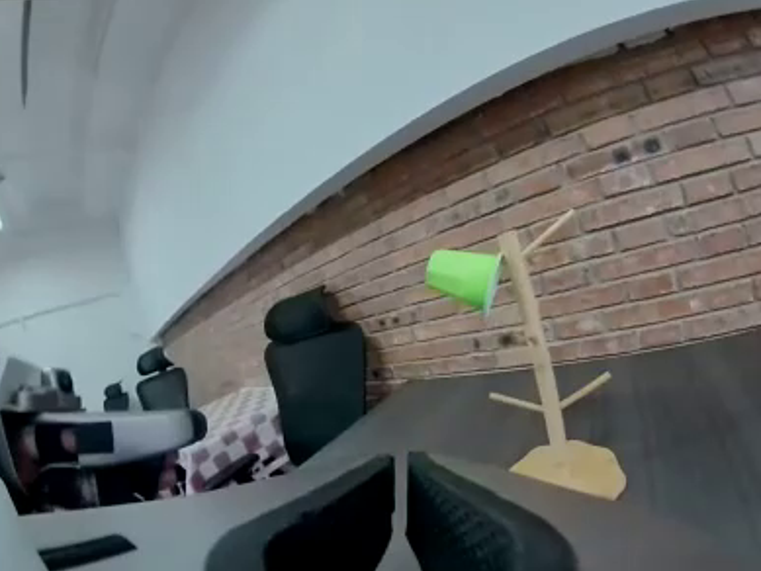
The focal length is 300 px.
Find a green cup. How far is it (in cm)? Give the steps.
Position in the image: (460, 274)
Edge pixels: (428, 277), (496, 284)
Apparent size = sqrt((496 - 428)**2 + (284 - 277)**2) = 68 px
Physical size ~ 7.8 cm
Depth = focal length * physical size / apparent size = 300 * 7.8 / 68 = 34.4 cm
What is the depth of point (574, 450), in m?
0.388
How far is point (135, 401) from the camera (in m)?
2.842
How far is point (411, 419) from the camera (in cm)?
71.2
